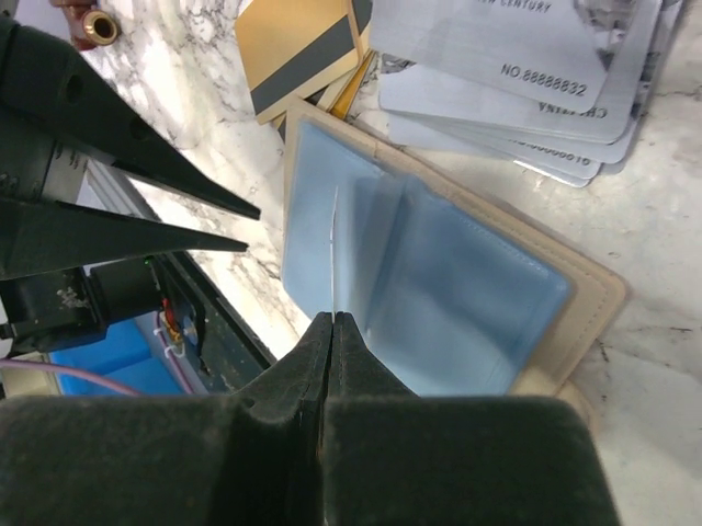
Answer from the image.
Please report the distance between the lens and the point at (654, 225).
roughly 11.0 cm
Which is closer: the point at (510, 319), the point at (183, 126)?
the point at (510, 319)
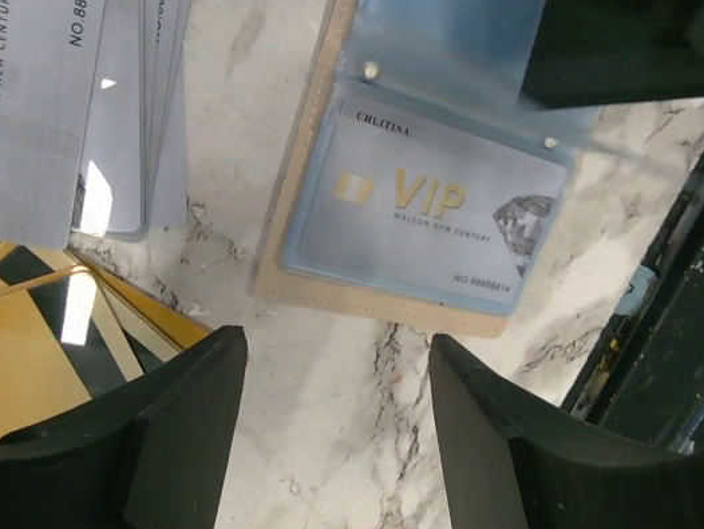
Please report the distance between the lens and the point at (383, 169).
roughly 16.8 cm
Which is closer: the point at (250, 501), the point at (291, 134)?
the point at (291, 134)
